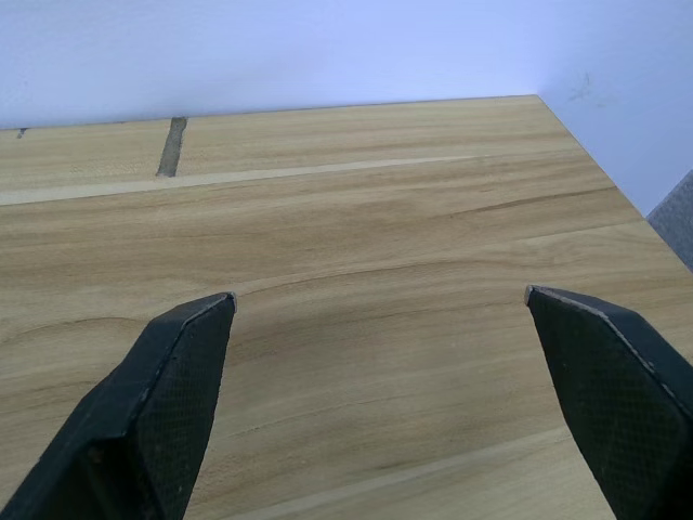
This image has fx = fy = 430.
Can you measure the surface at (65, 321) to the surface at (387, 379)? Reply in plain English.
It comes to 13.2cm.
Is the surface at (321, 375) in excess of 11cm from the lens?
yes
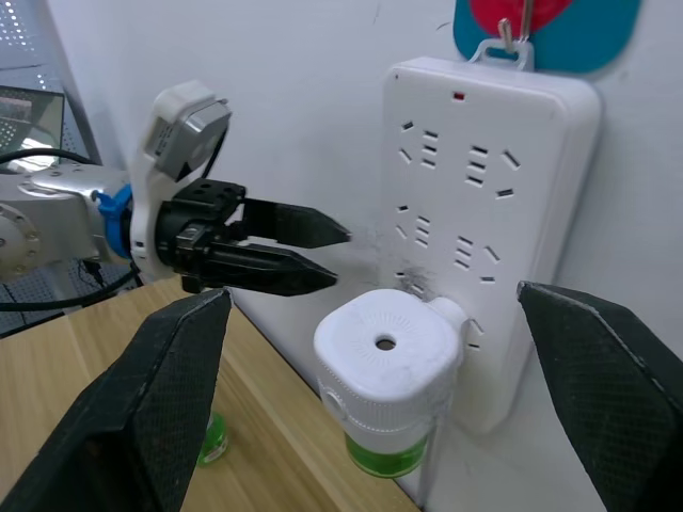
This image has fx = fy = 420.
Can you measure the surface at (86, 254) to the surface at (562, 107)? Reply in plain English.
It comes to 27.8cm.
Is the surface at (562, 107) in excess of 7.9cm from the lens?
yes
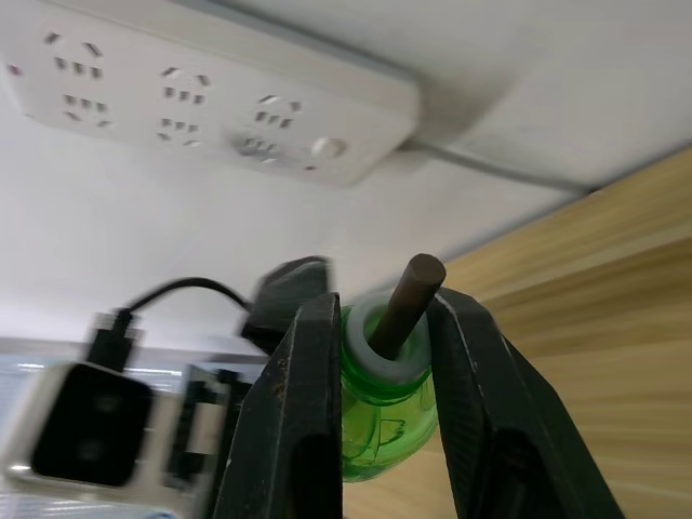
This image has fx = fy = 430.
Can you measure the surface at (498, 290) to the surface at (492, 23)? Reply in plain English.
It comes to 24.8cm.
Is the surface at (58, 57) in excess of 8.7cm from the lens?
yes
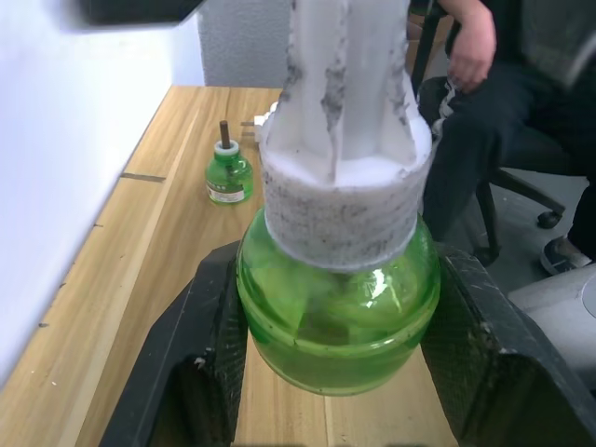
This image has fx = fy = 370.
Can you measure the surface at (5, 364) to the surface at (282, 196)? Reply in plain English.
It comes to 26.2cm.
Is the surface at (18, 311) in excess of 40cm from the lens?
no
